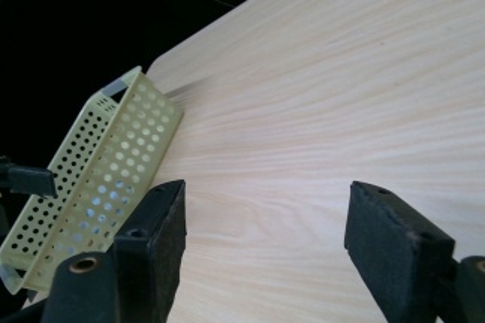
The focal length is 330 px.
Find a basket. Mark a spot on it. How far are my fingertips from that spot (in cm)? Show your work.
Where the fingertips would meet: pixel (260, 198), depth: about 11.2 cm
Basket: pixel (110, 153), depth: about 38.3 cm
Forward = object depth - fingertip depth = 38.3 - 11.2 = 27.1 cm
Right of the fingertips: about -15.5 cm
Down from the fingertips: about -3.7 cm
Distance = sqrt(forward^2 + right^2 + down^2) = sqrt(27.1^2 + (-15.5)^2 + (-3.7)^2) = 31.4 cm
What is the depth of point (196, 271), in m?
0.277
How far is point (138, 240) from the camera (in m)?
0.068
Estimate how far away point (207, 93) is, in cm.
43.5
